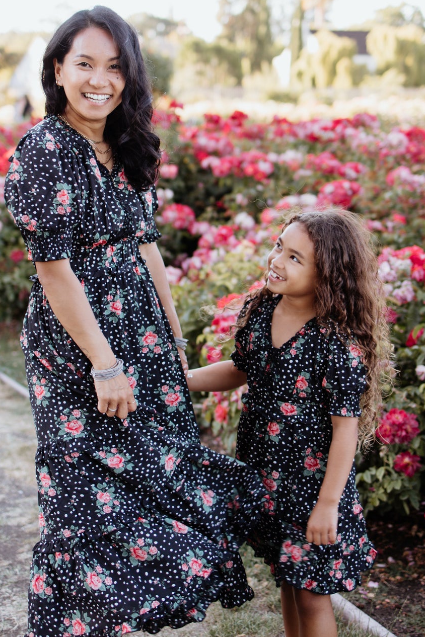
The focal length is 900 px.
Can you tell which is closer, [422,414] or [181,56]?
[422,414]

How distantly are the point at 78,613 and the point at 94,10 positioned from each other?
138 cm

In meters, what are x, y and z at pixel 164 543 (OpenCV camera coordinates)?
(-0.11, 0.51, 2.06)

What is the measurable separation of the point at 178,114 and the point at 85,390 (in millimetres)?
5191

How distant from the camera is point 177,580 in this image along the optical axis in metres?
2.06

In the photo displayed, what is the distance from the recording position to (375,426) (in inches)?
97.8

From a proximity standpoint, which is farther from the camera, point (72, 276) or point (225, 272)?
point (225, 272)

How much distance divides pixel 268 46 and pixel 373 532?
158 feet

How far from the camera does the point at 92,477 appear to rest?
2.03 metres

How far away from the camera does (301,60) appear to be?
31.6 m

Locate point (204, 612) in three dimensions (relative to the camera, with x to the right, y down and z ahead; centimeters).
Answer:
(-2, 68, 210)

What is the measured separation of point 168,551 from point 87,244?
28.5 inches

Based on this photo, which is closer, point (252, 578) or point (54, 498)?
point (54, 498)

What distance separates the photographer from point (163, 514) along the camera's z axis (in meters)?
2.12

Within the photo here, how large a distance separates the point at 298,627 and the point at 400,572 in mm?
901

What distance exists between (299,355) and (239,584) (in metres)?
0.58

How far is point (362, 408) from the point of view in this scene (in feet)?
7.43

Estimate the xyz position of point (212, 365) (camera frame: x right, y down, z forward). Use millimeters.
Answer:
(-1, 124, 2380)

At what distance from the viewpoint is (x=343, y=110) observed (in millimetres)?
15199

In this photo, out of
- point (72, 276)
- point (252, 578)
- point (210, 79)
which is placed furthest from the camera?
point (210, 79)

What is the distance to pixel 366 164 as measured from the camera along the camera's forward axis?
600cm

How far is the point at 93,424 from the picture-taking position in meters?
2.03

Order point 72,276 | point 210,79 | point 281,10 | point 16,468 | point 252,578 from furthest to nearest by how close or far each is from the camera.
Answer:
1. point 281,10
2. point 210,79
3. point 16,468
4. point 252,578
5. point 72,276
